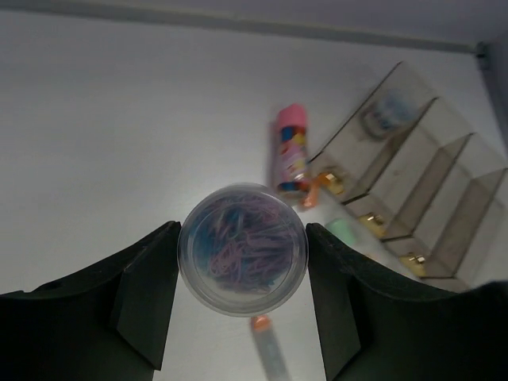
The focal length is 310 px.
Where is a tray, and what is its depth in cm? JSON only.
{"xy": [444, 170], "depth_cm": 45.4}
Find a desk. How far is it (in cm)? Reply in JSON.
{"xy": [120, 119], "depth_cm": 39.1}
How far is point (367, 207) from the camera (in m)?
0.41
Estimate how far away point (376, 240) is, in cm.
44.8
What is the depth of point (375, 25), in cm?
56.4
